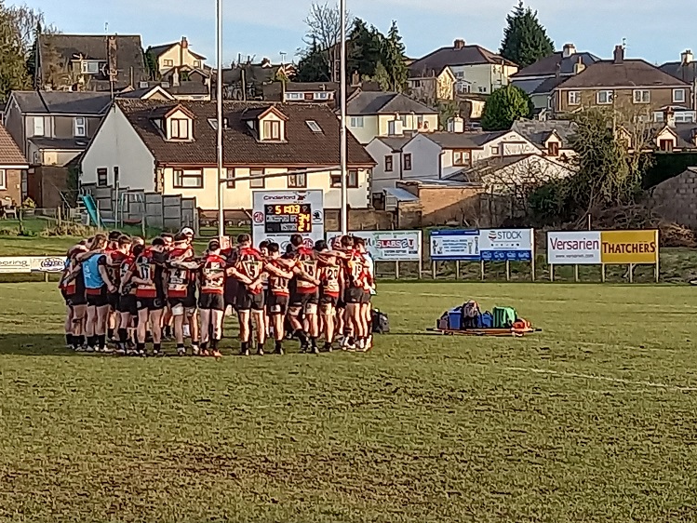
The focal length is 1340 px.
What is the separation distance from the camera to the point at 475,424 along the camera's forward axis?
12849mm

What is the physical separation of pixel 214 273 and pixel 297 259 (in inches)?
50.6

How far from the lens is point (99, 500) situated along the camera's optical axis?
947 centimetres

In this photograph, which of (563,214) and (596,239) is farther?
(563,214)

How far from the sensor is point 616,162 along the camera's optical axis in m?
52.6

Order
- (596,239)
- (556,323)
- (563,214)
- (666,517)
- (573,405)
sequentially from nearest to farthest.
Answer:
(666,517)
(573,405)
(556,323)
(596,239)
(563,214)

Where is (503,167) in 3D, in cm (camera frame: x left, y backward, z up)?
(-718, -6206, 437)

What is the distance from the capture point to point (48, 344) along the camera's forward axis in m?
20.5

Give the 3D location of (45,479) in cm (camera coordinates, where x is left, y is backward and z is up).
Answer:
(232, -1018, -167)

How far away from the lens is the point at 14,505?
926 cm

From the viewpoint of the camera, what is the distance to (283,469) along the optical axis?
10669 mm

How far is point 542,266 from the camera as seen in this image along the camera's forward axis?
145ft

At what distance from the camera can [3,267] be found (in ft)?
131

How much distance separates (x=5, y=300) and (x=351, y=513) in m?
23.2

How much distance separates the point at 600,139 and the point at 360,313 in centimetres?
3439

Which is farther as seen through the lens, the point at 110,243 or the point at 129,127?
the point at 129,127

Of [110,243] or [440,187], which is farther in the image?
[440,187]

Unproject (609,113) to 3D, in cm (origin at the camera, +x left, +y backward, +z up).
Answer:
(-1021, -5256, 576)

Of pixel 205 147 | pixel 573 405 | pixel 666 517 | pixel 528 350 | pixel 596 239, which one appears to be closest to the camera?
pixel 666 517

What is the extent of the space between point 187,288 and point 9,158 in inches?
1842

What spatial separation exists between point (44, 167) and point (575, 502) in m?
66.4

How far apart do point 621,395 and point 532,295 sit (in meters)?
19.2

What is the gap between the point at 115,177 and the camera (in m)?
66.2
